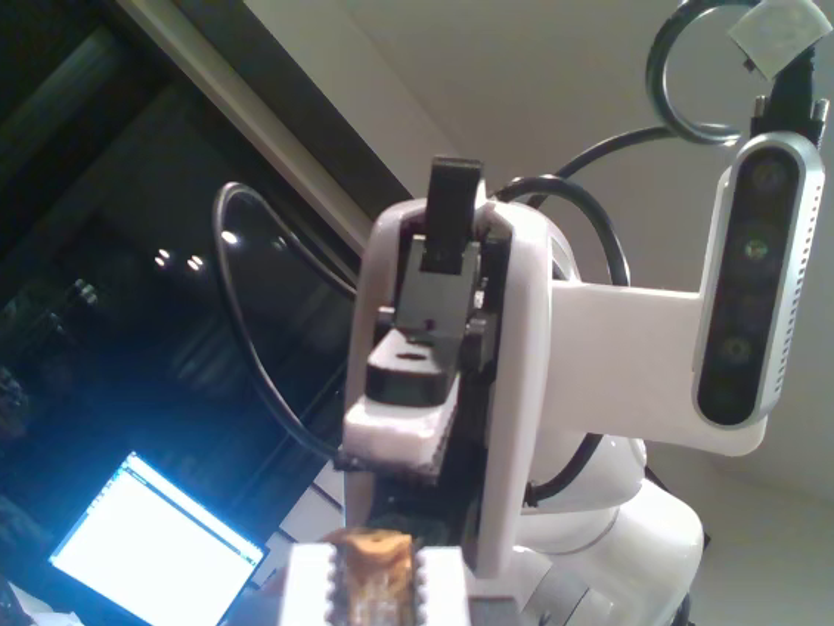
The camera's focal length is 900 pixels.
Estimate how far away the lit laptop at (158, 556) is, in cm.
193.4
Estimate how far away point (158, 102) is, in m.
2.424
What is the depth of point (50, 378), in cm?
232.5
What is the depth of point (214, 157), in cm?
251.0
